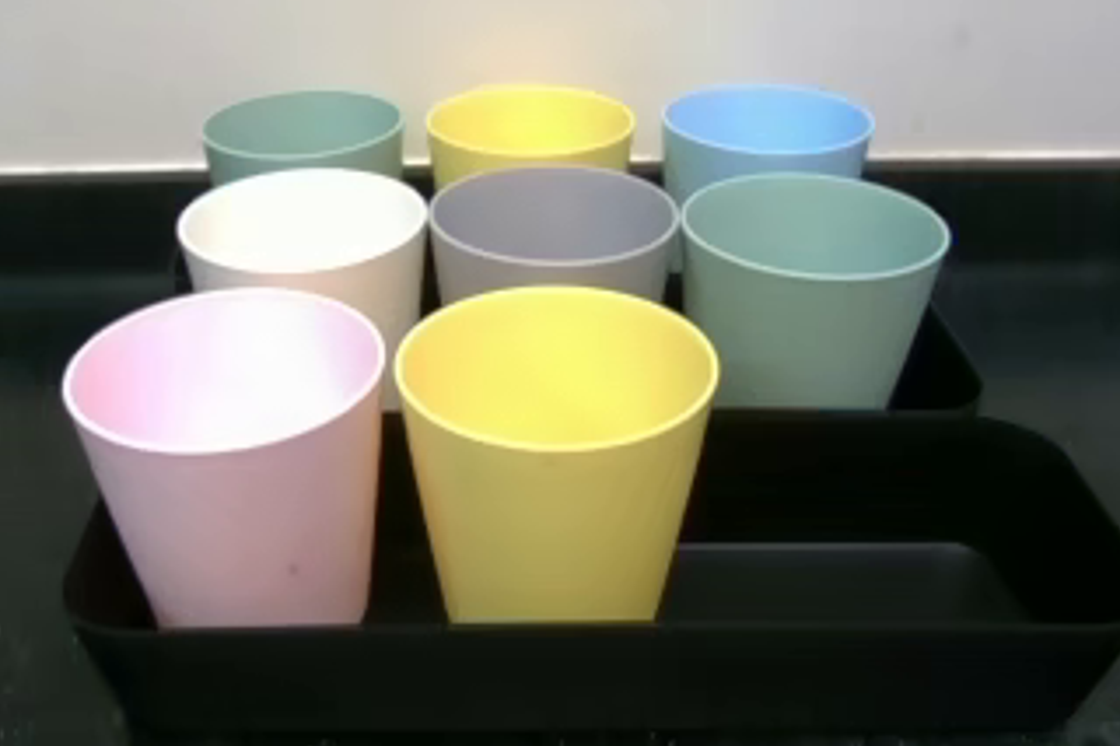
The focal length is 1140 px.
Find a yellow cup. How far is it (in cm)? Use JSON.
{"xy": [558, 376], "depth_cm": 30.1}
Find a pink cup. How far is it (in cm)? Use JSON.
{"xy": [222, 387], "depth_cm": 29.8}
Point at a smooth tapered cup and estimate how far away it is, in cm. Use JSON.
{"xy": [852, 285], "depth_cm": 30.7}
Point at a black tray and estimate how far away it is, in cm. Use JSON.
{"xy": [908, 579], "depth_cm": 32.9}
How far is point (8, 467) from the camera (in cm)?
38.9
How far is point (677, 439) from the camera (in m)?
0.246
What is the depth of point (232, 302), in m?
0.291
